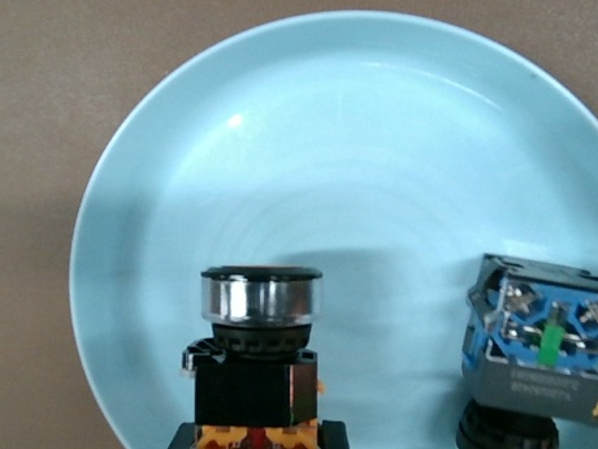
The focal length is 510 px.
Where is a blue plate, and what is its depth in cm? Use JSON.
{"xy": [377, 150], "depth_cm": 15.8}
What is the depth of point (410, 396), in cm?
17.6
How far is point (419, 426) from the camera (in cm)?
17.7
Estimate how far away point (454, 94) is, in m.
0.15
